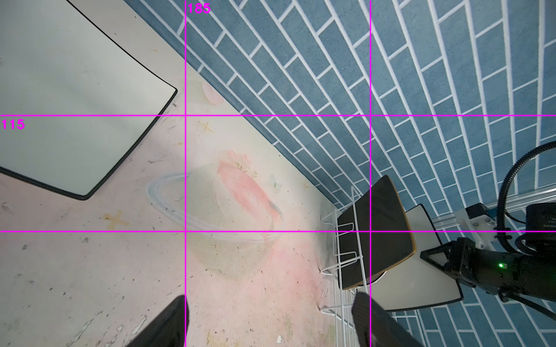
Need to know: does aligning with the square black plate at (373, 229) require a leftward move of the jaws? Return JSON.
{"result": false}
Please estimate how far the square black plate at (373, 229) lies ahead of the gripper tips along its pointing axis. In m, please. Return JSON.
{"result_m": 0.280}
